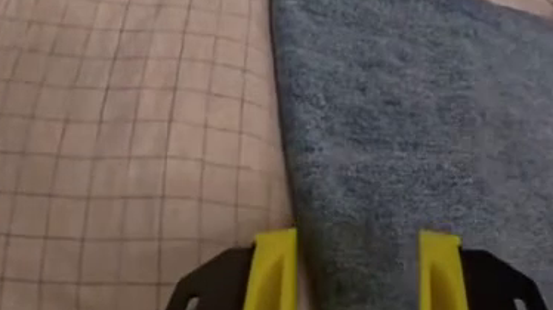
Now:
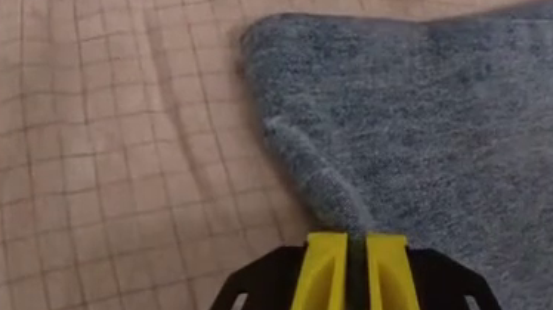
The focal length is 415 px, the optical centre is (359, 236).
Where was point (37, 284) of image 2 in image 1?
[222, 212]
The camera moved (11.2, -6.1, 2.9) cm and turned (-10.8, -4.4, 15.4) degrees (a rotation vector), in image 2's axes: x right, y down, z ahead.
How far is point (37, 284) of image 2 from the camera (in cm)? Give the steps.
Match in image 1: (222, 212)
Lens distortion: too large to triangulate
Depth ≈ 18.4 cm
